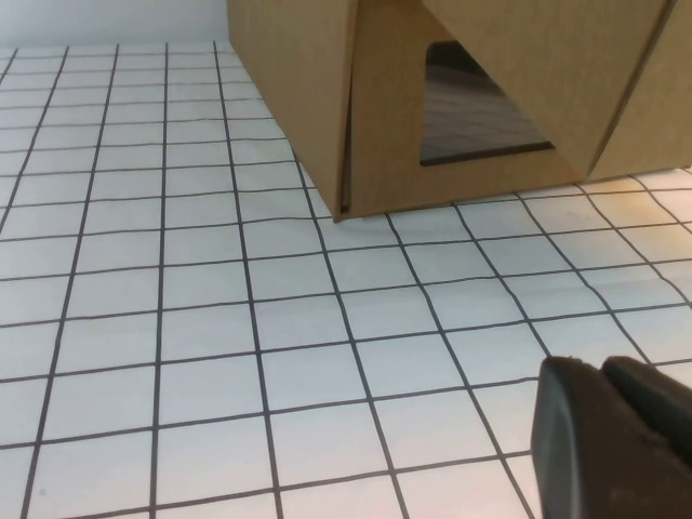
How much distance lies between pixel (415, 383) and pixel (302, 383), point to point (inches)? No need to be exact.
About 2in apart.
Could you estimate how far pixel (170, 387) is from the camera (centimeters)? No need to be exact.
Looks like 32cm.
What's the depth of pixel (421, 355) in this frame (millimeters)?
Somewhere near 348mm.
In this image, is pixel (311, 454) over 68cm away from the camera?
No
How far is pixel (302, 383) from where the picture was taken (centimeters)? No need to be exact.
33cm, roughly.
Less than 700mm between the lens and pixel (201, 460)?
Yes
